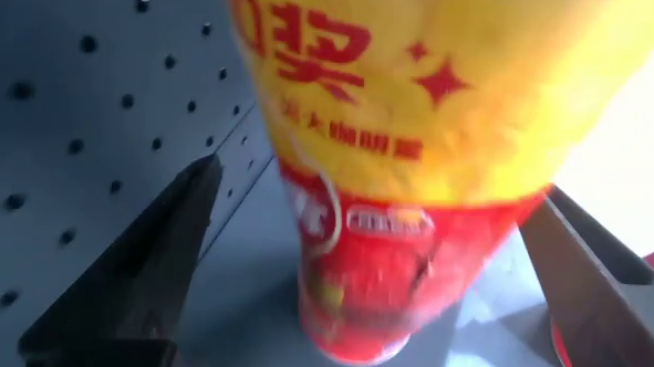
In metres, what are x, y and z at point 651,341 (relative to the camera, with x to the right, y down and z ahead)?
(0.059, 0.029, 0.064)

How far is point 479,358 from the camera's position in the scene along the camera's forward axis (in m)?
0.189

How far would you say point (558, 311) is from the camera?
0.305ft

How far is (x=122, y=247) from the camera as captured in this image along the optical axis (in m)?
0.083

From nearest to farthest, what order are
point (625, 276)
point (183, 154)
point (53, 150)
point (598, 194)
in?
1. point (625, 276)
2. point (53, 150)
3. point (183, 154)
4. point (598, 194)

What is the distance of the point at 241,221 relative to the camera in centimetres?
24.1

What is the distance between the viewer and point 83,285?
0.243 ft

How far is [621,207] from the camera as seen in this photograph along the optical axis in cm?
24.3

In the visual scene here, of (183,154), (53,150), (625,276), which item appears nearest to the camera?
(625,276)

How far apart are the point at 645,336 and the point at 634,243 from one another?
0.705 feet

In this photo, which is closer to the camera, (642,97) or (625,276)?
(625,276)

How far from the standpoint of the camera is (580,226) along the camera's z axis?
87 millimetres

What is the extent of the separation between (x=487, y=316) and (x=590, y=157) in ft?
0.525

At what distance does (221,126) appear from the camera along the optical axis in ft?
0.668

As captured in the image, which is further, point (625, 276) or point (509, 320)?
point (509, 320)

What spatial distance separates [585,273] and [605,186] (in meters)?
0.224

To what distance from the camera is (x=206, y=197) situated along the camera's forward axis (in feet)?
0.380

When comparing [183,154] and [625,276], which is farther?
[183,154]

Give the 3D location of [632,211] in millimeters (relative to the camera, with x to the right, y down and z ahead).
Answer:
(210, 19, 241)

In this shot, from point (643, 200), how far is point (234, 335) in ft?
0.939

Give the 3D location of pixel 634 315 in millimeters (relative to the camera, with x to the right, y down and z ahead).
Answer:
(59, 25, 67)

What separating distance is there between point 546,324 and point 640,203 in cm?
12.4

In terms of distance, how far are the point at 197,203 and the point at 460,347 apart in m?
0.163
